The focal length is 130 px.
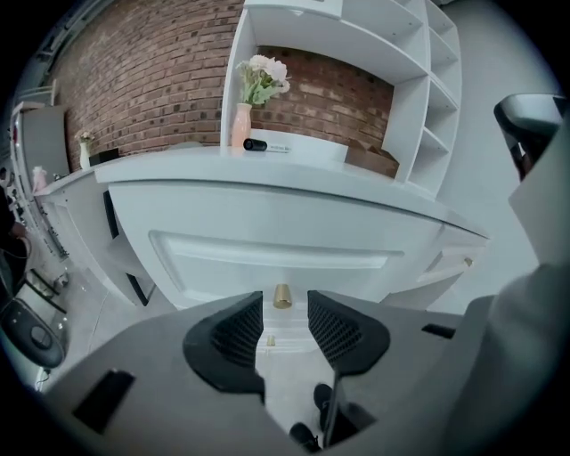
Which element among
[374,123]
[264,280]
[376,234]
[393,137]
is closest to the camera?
[376,234]

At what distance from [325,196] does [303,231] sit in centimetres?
3.1

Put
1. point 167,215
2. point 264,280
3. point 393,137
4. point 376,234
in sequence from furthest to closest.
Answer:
point 393,137
point 264,280
point 376,234
point 167,215

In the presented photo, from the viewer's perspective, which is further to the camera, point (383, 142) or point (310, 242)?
point (383, 142)

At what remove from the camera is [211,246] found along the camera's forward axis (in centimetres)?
11.4

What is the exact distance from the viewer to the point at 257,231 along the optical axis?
4.03 inches

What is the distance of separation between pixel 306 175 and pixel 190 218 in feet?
0.307

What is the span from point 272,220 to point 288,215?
0.012m

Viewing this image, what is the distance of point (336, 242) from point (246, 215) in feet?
0.255

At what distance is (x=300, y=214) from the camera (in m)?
0.096

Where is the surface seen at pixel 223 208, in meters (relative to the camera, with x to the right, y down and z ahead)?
(-0.045, -0.013, 0.090)

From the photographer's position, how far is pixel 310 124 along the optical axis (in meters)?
0.573

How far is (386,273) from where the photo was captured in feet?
0.500

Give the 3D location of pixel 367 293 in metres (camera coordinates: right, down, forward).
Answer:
(0.122, 0.100, 0.174)

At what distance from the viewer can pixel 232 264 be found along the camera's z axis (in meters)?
0.125

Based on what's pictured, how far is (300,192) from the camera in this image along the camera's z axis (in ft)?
0.295

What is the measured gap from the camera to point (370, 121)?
55.6 centimetres

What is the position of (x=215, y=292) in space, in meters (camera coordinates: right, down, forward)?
(-0.093, 0.086, 0.156)

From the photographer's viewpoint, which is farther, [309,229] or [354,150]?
[354,150]

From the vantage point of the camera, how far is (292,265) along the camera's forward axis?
129 mm

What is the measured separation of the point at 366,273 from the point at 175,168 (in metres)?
0.212

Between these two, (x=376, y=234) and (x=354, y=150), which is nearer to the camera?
(x=376, y=234)
